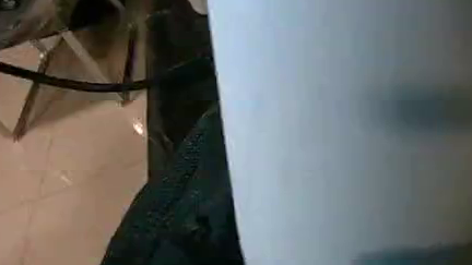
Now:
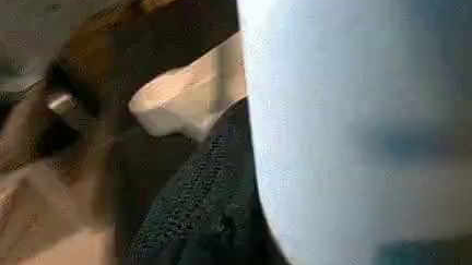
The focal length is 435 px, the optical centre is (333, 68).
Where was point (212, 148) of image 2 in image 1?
on the gripper
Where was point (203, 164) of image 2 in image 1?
on the gripper
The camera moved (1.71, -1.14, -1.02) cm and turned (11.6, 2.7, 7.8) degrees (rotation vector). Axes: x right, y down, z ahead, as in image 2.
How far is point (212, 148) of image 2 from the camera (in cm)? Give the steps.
Same point in image 1: it moves with the camera, so can't triangulate
Depth ≈ 7.7 cm
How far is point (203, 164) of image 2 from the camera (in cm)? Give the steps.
Same point in image 1: it moves with the camera, so can't triangulate
Depth ≈ 7.4 cm
